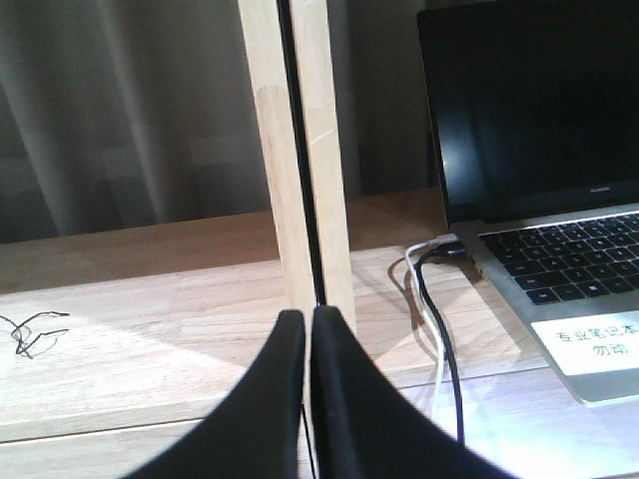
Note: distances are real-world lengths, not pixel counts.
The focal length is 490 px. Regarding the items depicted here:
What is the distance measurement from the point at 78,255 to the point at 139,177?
0.497ft

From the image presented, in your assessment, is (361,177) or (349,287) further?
(361,177)

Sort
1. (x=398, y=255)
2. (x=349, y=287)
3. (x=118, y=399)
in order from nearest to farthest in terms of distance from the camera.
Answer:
(x=349, y=287) → (x=118, y=399) → (x=398, y=255)

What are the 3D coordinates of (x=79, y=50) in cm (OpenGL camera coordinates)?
(-27.3, 20.3, -59.7)

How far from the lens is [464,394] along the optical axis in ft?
1.166

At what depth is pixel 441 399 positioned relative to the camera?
349mm

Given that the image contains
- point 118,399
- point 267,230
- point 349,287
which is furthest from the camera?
point 267,230

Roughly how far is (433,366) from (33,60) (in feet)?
1.860

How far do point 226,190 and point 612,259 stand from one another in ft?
1.516

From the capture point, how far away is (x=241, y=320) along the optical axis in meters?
0.408

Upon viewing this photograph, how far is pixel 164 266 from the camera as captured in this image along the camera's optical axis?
1.670ft

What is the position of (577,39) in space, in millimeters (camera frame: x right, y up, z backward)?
(264, 177, -488)

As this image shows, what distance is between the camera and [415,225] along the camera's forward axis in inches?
20.83

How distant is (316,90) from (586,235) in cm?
31.5

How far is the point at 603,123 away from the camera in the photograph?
0.491m

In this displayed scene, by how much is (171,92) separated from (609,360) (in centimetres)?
54.2

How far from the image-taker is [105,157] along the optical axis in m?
0.654

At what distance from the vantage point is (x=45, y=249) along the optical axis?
585 millimetres

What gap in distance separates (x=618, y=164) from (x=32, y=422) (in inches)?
21.71

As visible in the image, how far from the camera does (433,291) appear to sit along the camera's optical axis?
41.6 cm

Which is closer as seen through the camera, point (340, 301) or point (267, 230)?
point (340, 301)

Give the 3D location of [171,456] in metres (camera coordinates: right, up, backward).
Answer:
(-0.017, -0.030, -0.062)

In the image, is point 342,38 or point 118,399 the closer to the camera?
point 118,399
